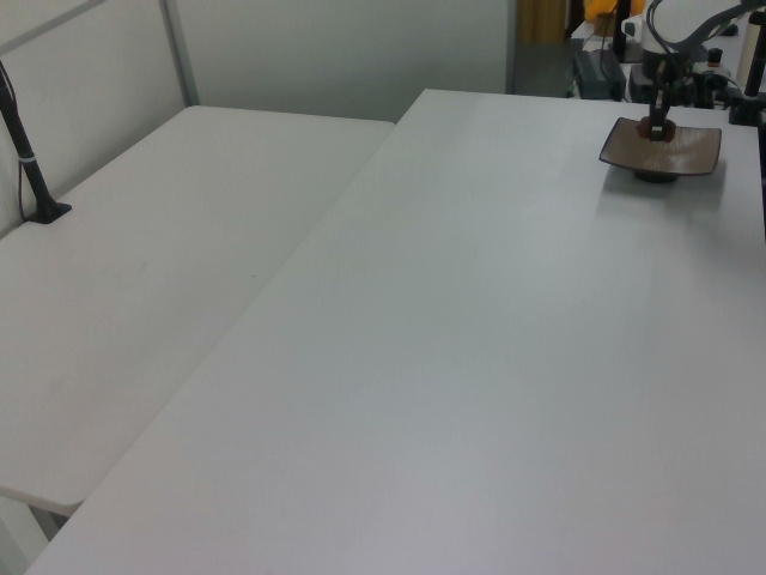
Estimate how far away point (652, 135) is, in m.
1.35
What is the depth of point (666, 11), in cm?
107.8
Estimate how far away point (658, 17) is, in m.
1.09
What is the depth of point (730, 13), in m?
1.02
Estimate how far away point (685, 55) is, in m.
1.24
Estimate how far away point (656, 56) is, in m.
1.25
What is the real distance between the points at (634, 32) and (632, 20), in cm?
2.1
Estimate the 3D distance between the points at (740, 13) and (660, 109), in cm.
26.8
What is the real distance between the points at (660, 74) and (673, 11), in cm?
20.1
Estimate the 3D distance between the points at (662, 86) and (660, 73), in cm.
2.5
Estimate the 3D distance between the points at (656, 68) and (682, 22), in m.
0.19
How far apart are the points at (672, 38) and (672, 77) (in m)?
0.18
